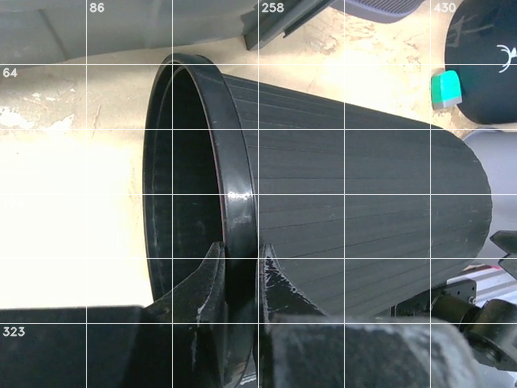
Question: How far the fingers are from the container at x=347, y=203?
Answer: 60 millimetres

